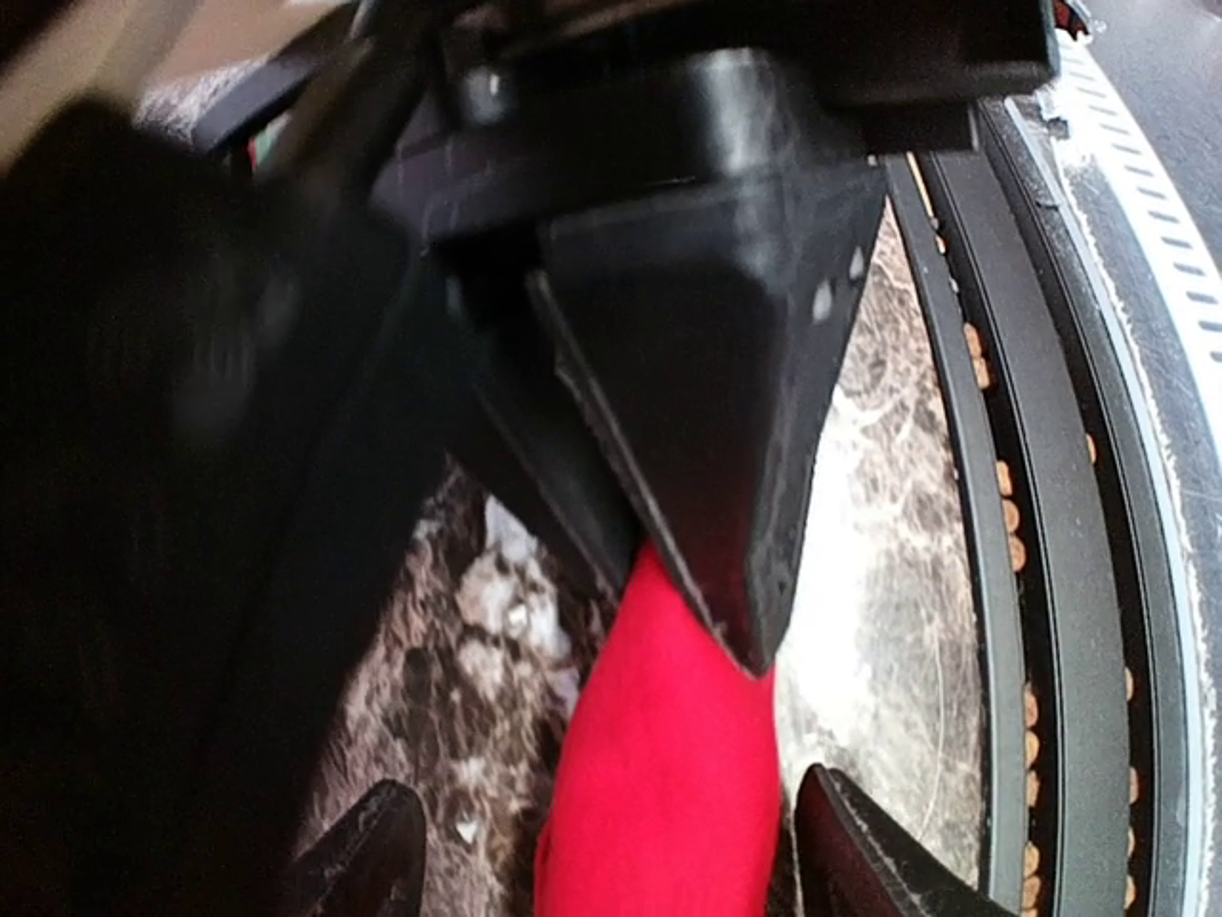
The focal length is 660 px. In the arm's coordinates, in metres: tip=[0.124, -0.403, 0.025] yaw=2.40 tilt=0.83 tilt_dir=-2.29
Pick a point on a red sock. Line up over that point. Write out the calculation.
Red sock: at (663, 822)
Going straight down, the gripper lands at: (609, 802)
Offset right in the picture ≈ 0.008 m
Offset up in the picture ≈ -0.001 m
Picture right, in the arm's axes = (cos(yaw), sin(yaw)) = (cos(2.40), sin(2.40)) = (-0.737, 0.675)
Picture up, in the arm's axes = (-sin(yaw), cos(yaw)) = (-0.675, -0.737)
Move = offset right × picture right + offset up × picture up = 0.008 × (-0.737, 0.675) + (-0.001) × (-0.675, -0.737) = (-0.005, 0.006) m
Target = tip + move = (0.124, -0.403) + (-0.005, 0.006) = (0.119, -0.397) m
Length of the move = √((-0.005)² + 0.006²) = 0.008 m
Lined up before the move (within 0.02 m)? 0.008 < 0.02, so yes
